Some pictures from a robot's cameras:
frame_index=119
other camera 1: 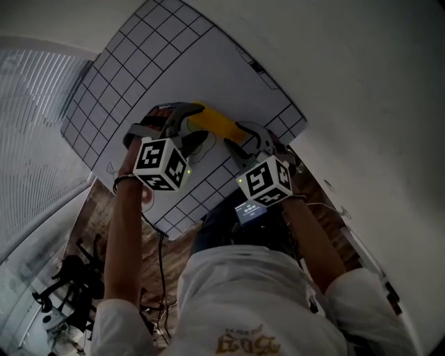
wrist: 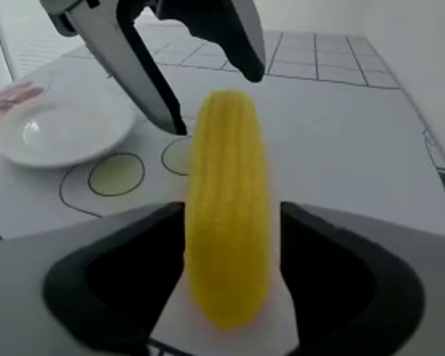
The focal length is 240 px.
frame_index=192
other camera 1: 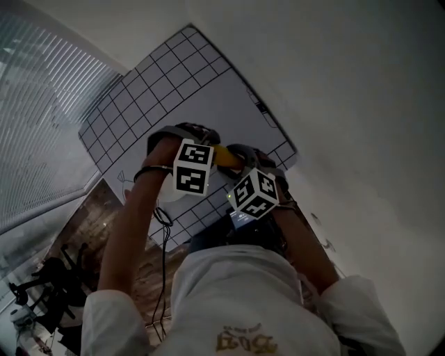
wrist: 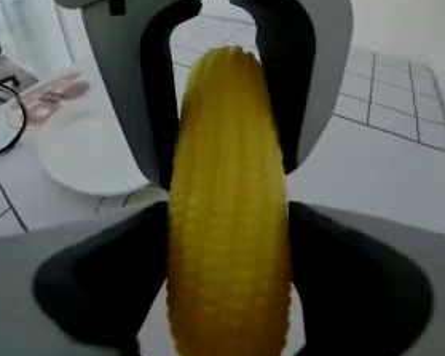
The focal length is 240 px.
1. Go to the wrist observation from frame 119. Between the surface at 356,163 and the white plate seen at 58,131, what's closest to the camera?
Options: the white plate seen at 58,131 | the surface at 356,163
the surface at 356,163
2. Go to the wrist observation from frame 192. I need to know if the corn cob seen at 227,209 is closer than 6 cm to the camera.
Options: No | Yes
No
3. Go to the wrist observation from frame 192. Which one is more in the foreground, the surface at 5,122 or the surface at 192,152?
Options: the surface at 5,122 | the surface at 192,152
the surface at 192,152
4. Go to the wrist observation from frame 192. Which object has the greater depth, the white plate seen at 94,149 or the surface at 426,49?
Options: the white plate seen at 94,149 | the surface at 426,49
the surface at 426,49
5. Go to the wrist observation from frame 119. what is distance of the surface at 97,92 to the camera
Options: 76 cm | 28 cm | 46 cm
28 cm
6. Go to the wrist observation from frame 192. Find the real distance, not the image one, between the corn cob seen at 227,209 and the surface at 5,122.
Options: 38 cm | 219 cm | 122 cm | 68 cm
38 cm
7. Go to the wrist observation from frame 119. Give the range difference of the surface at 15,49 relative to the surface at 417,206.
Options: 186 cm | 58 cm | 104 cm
58 cm
